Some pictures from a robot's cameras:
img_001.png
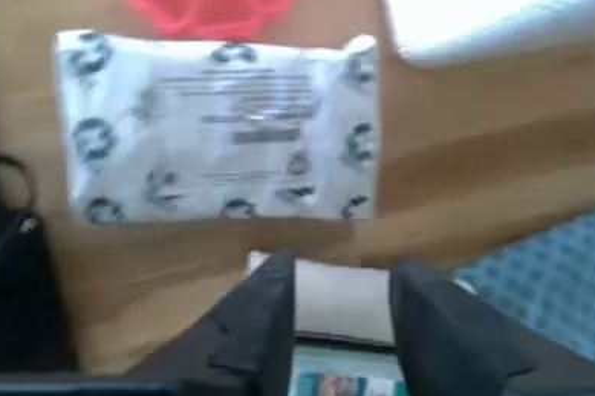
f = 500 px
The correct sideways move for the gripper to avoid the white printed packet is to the right.
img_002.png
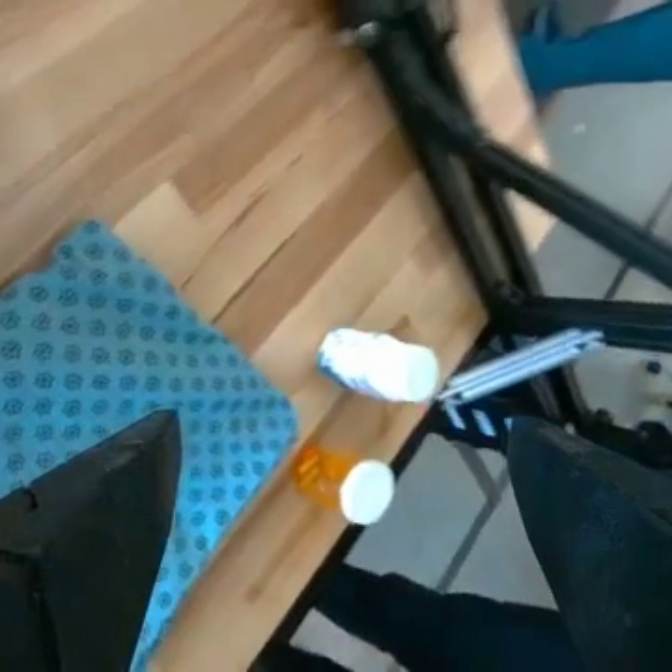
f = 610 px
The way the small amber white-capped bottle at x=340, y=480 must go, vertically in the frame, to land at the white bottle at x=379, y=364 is up.
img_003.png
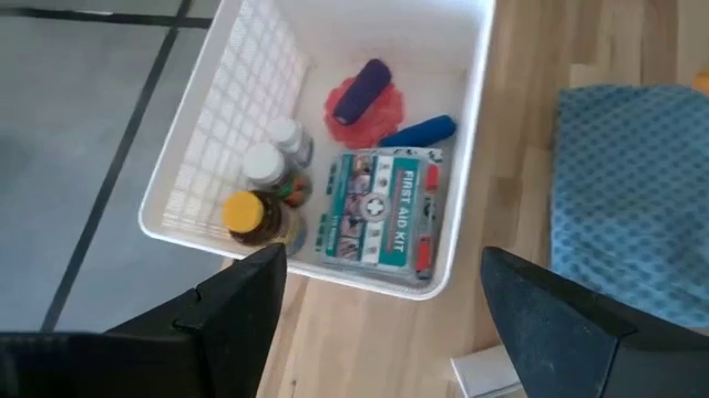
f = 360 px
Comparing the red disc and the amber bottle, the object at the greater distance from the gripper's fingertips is the red disc.
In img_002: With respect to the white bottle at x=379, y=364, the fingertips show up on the left side of the frame.
